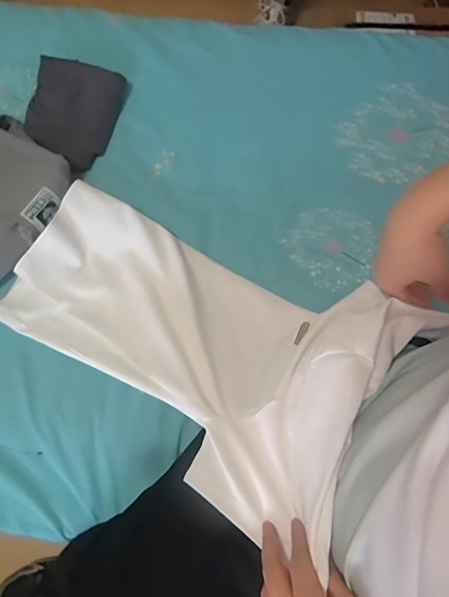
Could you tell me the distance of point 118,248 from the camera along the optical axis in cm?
70.6

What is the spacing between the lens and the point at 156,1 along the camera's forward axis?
5.520 feet

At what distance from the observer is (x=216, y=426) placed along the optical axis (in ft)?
1.66

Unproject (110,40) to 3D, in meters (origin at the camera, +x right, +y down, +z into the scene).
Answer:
(-0.230, -0.522, 0.841)

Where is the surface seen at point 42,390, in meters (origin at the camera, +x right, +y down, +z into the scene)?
(-0.294, 0.148, 0.664)

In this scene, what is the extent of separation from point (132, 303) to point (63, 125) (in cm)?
37.8

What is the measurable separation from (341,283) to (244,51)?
533mm

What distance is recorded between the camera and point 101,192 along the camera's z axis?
724 mm

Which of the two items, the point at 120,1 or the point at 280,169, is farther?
the point at 120,1

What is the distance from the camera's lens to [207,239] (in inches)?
29.93

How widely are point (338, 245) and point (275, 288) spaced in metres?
0.14

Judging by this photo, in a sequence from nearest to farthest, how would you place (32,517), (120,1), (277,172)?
(32,517)
(277,172)
(120,1)

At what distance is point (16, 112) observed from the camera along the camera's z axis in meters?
0.84

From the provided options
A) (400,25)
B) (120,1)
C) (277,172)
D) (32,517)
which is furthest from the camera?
(120,1)

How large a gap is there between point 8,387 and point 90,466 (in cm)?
18.1

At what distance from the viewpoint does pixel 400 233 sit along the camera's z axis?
0.41 meters

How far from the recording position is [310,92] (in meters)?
0.84

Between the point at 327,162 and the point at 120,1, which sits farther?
the point at 120,1

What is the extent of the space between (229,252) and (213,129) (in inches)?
10.44

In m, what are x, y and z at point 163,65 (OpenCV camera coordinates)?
(-0.123, -0.472, 0.844)

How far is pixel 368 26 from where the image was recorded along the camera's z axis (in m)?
1.04

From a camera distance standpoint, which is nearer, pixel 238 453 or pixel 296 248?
pixel 238 453

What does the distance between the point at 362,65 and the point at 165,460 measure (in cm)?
83.5
